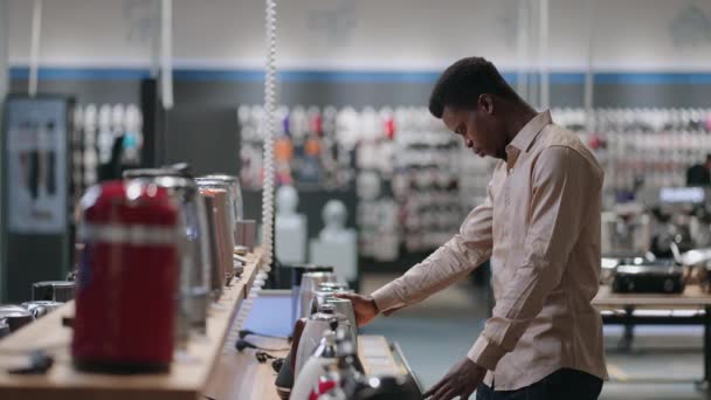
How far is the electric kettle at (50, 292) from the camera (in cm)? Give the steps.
Edges: (31, 290), (74, 291)
Physical size ≈ 13.4 cm
Size in the image = √((74 - 31)² + (291 - 290)²) = 43 px
Focal length ≈ 1060 px
Depth = focal length · physical size / size in the image = 1060 · 13.4 / 43 = 330.3 cm
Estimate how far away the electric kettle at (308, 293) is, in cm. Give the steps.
Edges: (333, 272), (298, 317)
Physical size ≈ 22.3 cm
Size in the image = √((333 - 298)² + (317 - 272)²) = 57 px
Depth = focal length · physical size / size in the image = 1060 · 22.3 / 57 = 414.7 cm
